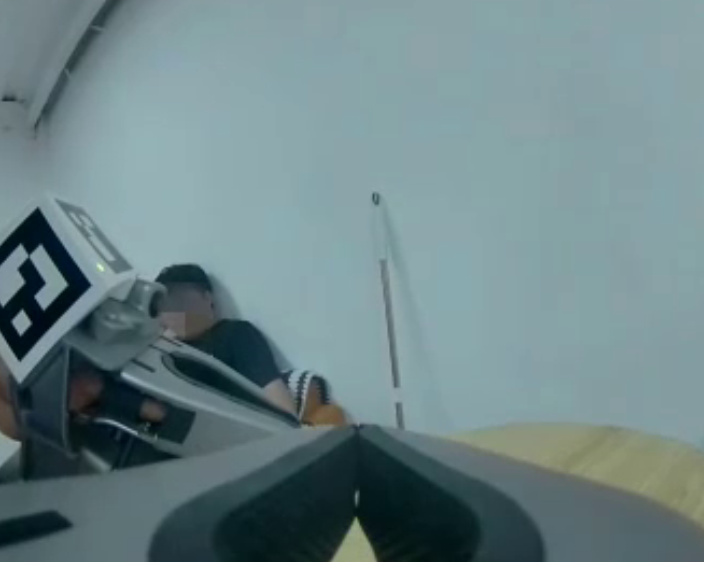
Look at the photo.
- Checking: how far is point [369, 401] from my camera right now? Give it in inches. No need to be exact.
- 39 inches
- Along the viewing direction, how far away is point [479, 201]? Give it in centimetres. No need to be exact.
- 71 centimetres
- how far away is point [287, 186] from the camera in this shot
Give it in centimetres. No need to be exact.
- 97 centimetres
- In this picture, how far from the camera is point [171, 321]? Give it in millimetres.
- 1131 millimetres
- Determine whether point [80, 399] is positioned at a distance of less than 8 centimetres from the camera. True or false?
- false
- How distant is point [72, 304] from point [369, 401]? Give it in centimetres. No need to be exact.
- 95 centimetres
